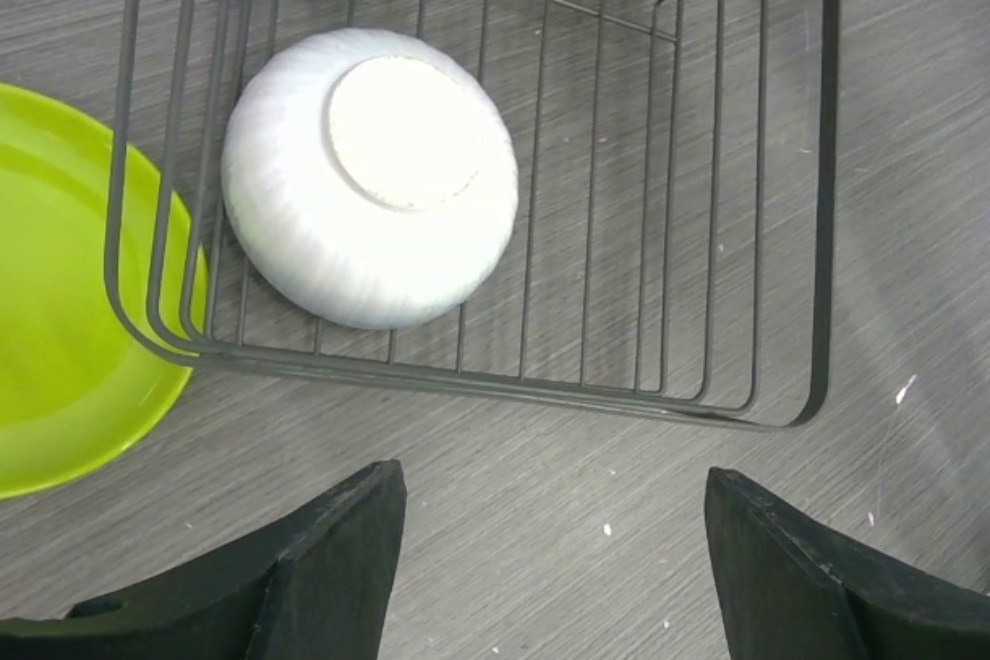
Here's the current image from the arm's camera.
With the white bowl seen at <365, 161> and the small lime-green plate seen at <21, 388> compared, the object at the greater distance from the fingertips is the small lime-green plate.
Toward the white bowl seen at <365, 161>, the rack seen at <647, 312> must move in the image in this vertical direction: up.
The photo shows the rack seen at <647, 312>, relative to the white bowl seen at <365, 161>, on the right.
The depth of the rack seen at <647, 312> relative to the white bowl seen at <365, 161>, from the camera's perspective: farther.
